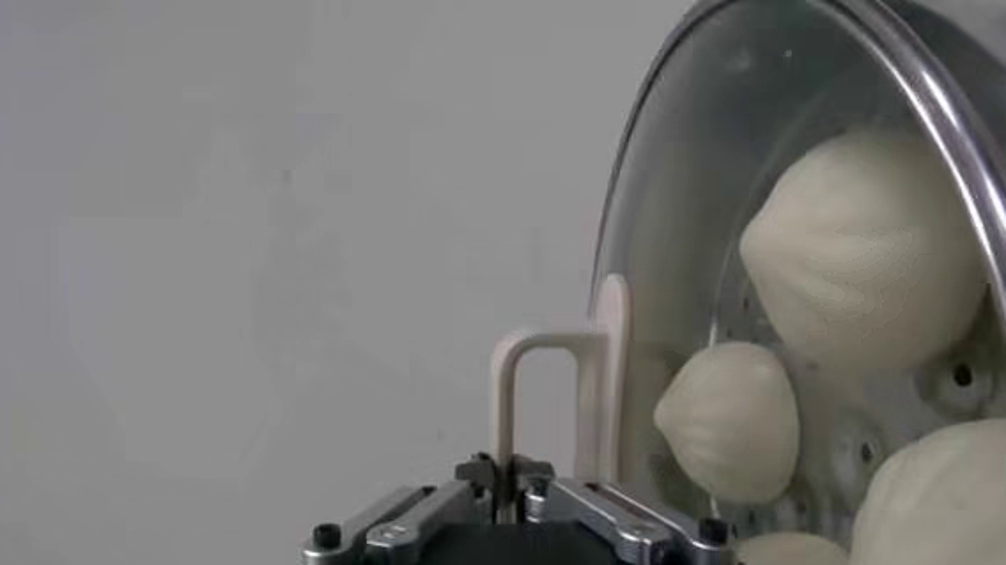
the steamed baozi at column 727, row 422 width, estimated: 6.1 cm.
